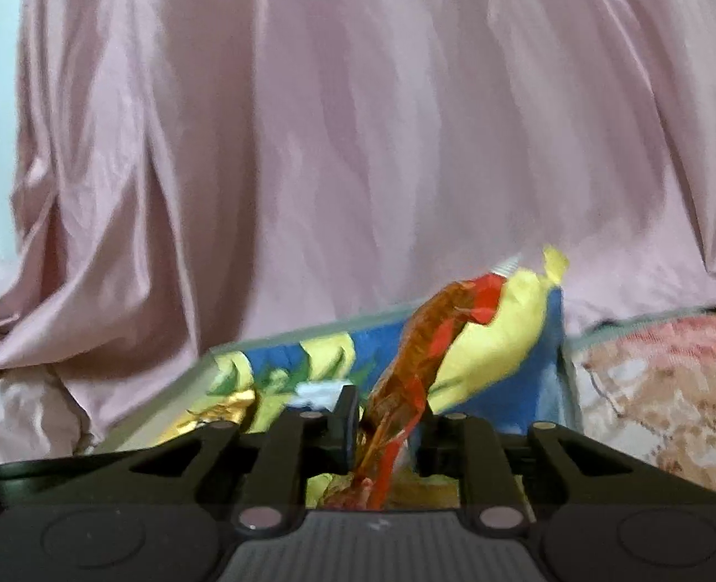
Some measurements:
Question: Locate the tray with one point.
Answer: (171,397)

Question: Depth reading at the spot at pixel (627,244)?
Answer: 38.5 cm.

